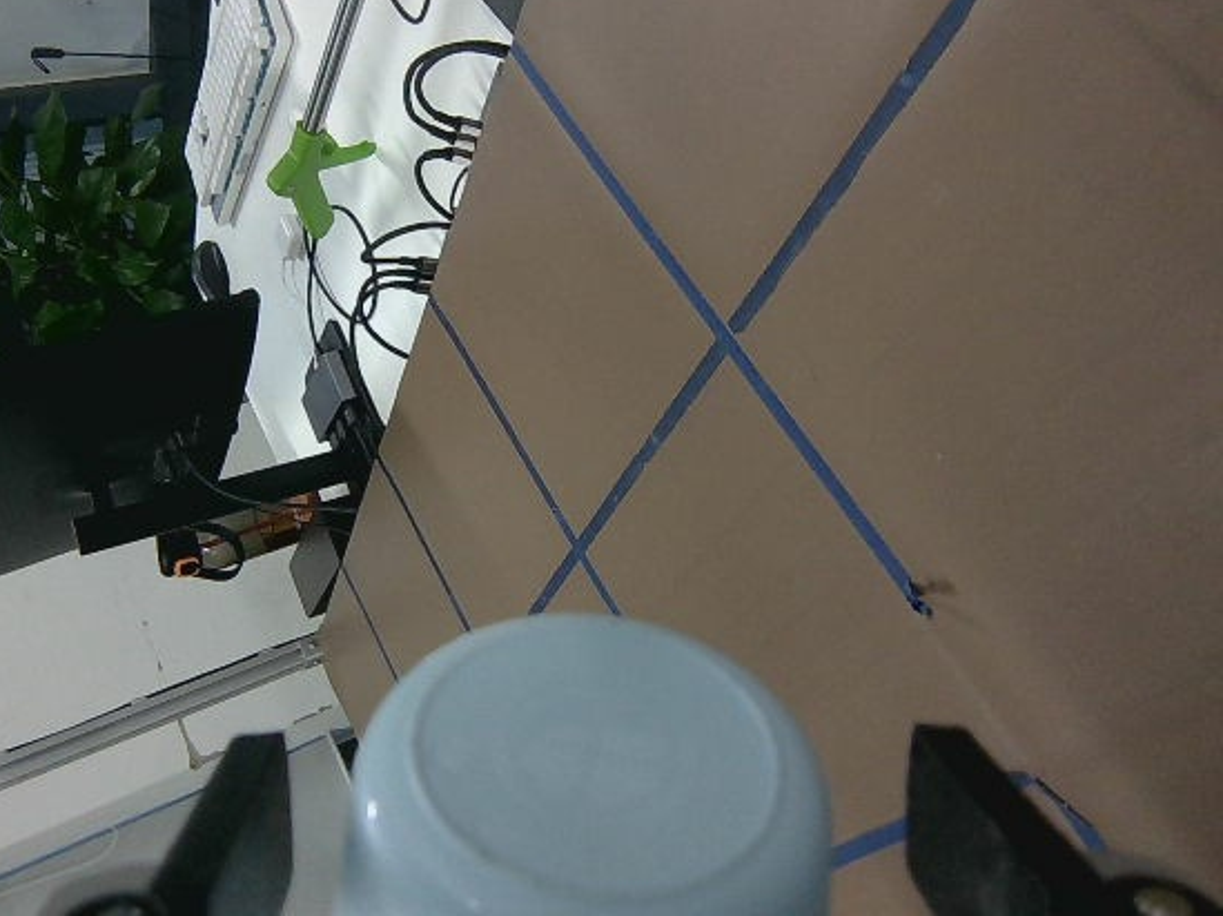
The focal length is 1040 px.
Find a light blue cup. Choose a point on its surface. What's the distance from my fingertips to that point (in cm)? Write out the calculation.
Where the fingertips would meet: pixel (590, 754), depth ≈ 16.0 cm
Light blue cup: pixel (566, 765), depth ≈ 12.0 cm
Ahead = object depth − fingertip depth = 12.0 − 16.0 = -4.0 cm
Right of the fingertips ≈ -0.6 cm
Down from the fingertips ≈ -1.3 cm
Straight-line distance = √(ahead² + right² + down²) = √((-4.0)² + (-0.6)² + (-1.3)²) = 4.2 cm
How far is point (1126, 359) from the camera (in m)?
0.37
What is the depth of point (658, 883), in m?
0.11
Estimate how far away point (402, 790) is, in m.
0.12
